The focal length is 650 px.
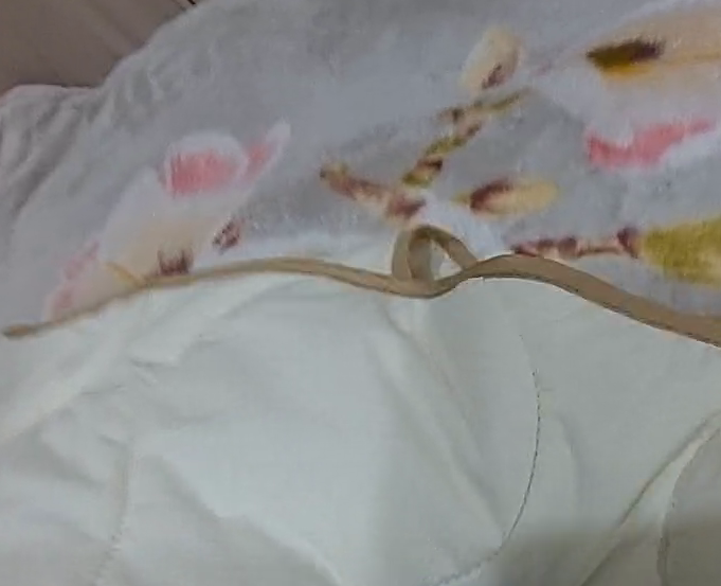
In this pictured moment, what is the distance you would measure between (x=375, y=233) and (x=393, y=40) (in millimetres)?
190

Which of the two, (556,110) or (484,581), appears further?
(556,110)

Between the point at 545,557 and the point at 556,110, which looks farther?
the point at 556,110

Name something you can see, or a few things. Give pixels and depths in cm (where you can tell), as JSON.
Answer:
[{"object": "tan trim strip", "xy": [575, 286]}, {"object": "floral blanket", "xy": [681, 69], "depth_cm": 23.4}]

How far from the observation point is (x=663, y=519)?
0.120m

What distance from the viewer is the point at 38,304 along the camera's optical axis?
0.445 m

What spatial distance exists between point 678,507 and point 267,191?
284 millimetres

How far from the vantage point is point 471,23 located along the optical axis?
38.4cm

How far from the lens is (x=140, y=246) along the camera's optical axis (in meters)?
0.397

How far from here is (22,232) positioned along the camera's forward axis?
21.50 inches

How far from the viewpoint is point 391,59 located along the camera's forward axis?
0.397m

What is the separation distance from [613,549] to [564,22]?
1.006 feet

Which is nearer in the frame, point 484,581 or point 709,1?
point 484,581

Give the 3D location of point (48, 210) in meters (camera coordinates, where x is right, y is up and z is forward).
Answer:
(-0.277, 0.087, 0.536)

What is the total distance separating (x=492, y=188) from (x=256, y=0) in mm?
307

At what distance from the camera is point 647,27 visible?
0.895 ft

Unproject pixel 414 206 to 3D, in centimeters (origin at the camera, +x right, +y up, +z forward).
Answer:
(2.2, 3.7, 27.8)

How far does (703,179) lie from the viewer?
0.663 feet
